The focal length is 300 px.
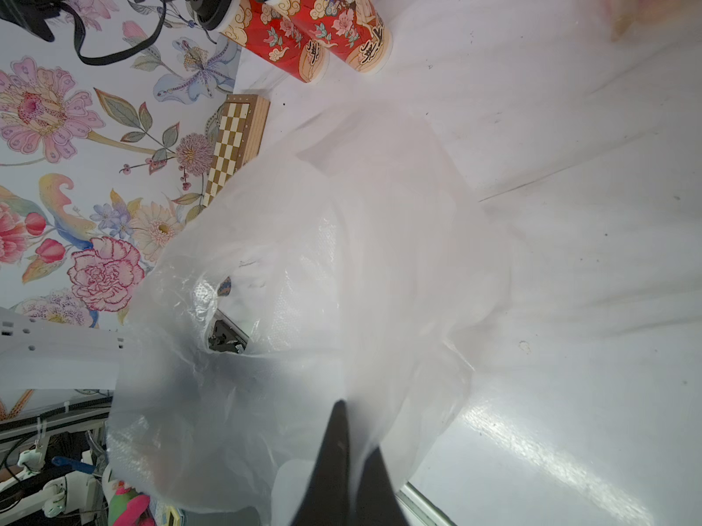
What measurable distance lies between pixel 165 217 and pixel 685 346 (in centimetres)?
82.9

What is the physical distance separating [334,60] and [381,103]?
0.424 ft

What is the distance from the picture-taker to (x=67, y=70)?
504 millimetres

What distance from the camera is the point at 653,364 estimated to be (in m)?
0.213

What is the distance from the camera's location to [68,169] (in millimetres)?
539

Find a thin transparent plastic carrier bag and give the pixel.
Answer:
(301, 282)

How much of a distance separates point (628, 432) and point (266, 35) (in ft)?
1.716

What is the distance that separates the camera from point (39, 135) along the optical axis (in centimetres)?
50.2

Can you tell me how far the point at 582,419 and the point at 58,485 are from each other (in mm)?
1371

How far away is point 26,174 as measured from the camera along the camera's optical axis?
0.503 meters

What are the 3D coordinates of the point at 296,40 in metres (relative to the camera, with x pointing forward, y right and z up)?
(0.399, -0.075, 0.288)

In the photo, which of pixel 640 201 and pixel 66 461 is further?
pixel 66 461

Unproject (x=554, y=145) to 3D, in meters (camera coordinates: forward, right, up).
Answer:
(0.256, 0.178, 0.096)

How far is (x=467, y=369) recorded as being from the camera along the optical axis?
292 millimetres

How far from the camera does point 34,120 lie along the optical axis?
0.491 meters

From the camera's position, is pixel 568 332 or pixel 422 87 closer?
pixel 568 332

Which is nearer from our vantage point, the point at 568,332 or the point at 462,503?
the point at 568,332

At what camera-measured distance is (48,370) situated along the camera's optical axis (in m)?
0.301
